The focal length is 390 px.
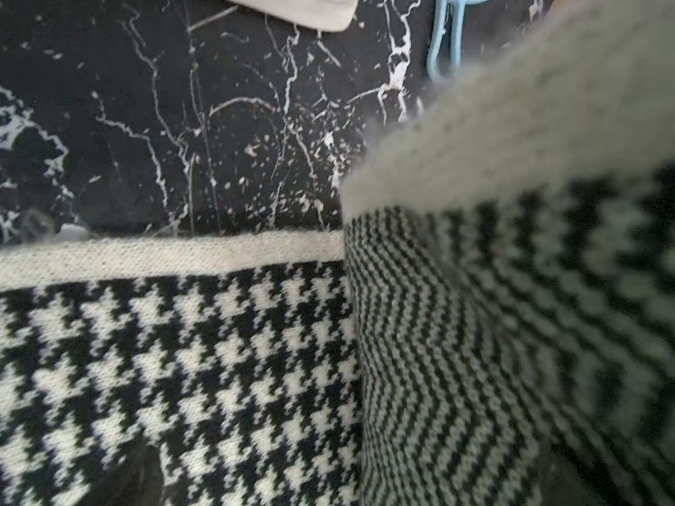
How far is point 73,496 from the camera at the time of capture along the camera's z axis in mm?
181

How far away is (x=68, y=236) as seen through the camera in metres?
0.172

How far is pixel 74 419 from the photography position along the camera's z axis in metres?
0.177

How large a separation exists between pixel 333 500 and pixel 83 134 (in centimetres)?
23.3

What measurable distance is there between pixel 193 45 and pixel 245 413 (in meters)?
0.177

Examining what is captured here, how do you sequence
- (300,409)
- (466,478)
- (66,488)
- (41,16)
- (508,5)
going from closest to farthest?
(466,478) → (41,16) → (66,488) → (300,409) → (508,5)

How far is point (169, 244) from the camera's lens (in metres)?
0.183

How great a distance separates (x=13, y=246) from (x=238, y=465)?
14.5cm

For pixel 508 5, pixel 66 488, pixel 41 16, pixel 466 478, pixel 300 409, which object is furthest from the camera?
pixel 508 5

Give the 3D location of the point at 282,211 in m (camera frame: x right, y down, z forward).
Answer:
(-0.030, -0.022, 0.214)

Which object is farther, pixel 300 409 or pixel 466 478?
pixel 300 409

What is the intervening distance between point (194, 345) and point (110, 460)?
0.059m

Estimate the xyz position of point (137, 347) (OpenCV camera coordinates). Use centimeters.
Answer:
(-9.3, 4.1, 18.7)

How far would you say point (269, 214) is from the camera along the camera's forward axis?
8.33 inches

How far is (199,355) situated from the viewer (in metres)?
0.198

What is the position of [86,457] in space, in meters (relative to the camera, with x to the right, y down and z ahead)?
(-0.113, 0.087, 0.181)

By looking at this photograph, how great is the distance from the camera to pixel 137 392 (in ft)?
0.617

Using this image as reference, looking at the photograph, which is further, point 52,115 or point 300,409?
point 300,409

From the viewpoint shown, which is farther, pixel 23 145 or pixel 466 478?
pixel 23 145

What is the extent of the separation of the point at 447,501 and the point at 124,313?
6.37 inches

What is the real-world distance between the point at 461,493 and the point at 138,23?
0.216 meters

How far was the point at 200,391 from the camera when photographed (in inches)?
7.93

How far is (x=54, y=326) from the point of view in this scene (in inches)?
6.74
